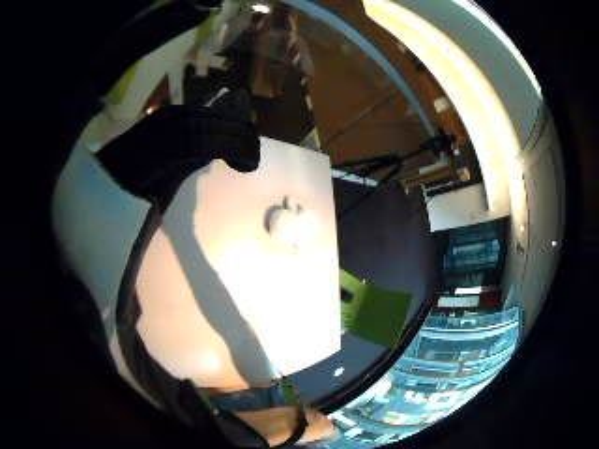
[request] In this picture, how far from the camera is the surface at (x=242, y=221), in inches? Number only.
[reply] 13.4
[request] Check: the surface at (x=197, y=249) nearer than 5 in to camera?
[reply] no
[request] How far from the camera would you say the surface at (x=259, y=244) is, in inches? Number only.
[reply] 14.0
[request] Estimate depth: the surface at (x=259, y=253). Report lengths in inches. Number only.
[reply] 13.8
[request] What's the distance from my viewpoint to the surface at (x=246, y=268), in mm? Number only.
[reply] 322
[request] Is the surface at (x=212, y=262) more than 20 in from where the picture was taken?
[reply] no
